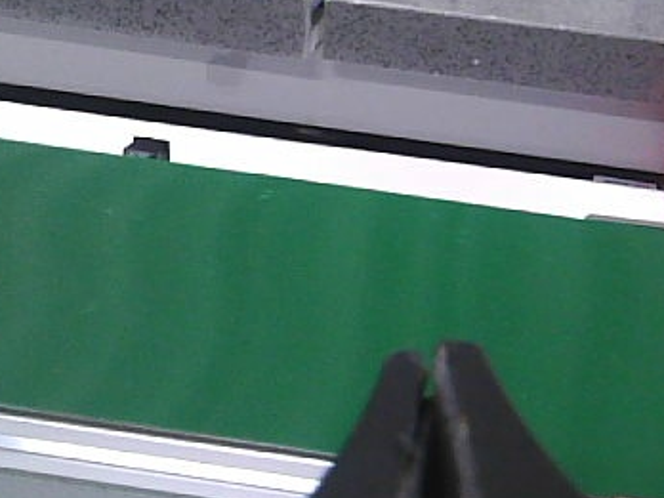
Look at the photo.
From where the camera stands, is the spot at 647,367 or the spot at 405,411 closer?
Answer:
The spot at 405,411 is closest.
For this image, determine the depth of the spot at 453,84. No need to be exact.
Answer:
Somewhere near 545 millimetres.
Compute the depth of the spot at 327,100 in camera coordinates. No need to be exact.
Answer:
Approximately 572 millimetres.
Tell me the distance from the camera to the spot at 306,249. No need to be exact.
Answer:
Maybe 348 millimetres.
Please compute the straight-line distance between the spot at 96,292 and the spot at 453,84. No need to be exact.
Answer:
They're about 290 millimetres apart.
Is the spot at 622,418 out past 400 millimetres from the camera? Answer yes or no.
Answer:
no
